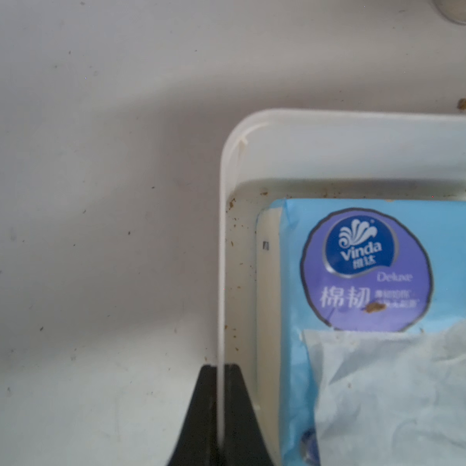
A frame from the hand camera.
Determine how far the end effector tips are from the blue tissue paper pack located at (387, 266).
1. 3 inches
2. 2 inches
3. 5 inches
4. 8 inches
1
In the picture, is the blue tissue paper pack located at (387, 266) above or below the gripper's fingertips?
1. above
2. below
1
